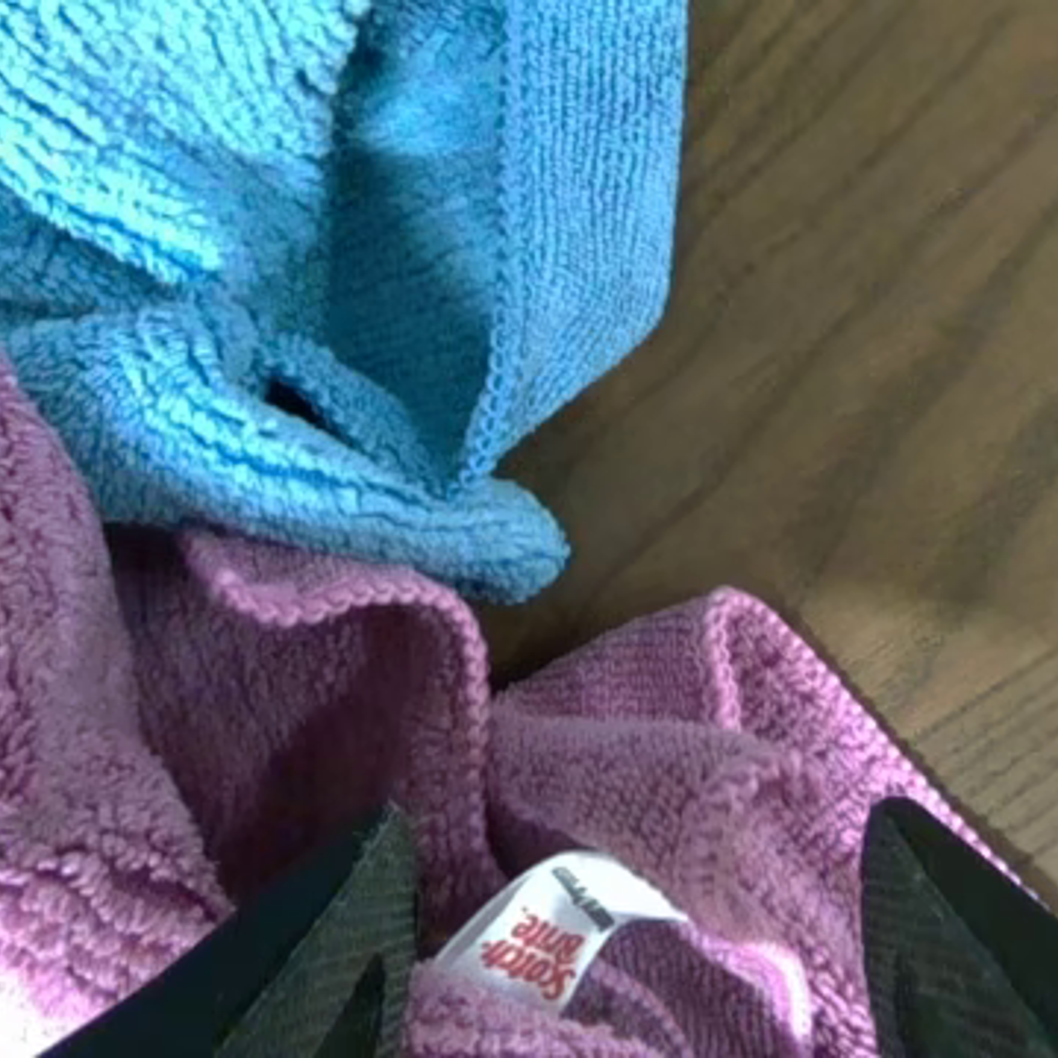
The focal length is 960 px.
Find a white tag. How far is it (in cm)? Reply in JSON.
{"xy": [527, 944], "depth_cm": 10.8}
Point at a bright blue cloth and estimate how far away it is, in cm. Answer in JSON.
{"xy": [292, 216], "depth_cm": 13.9}
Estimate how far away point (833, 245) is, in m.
0.149
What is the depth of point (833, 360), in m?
0.149
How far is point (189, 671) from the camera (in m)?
0.121
